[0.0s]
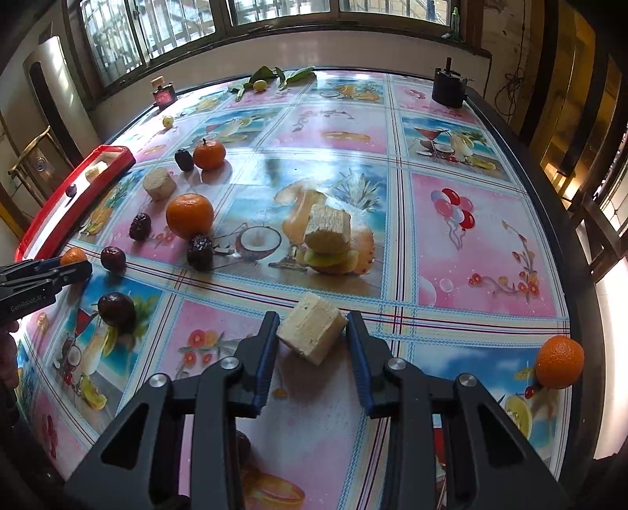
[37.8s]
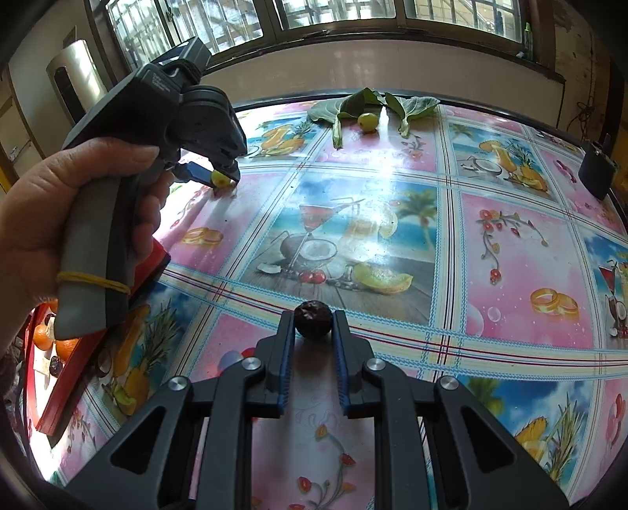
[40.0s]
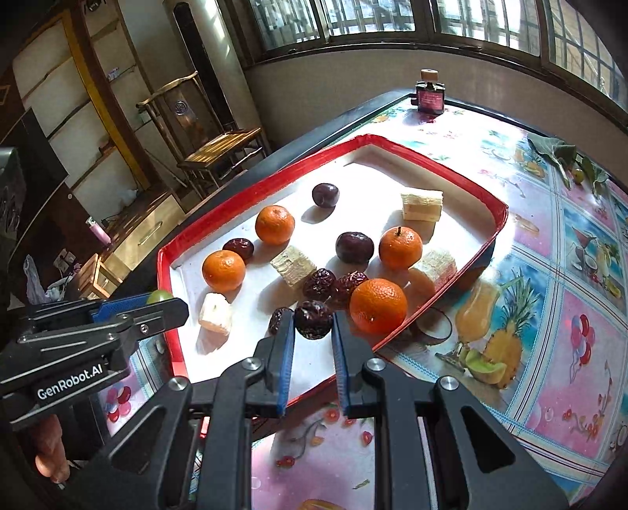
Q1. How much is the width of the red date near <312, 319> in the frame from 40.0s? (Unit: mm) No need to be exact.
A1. 18 millimeters

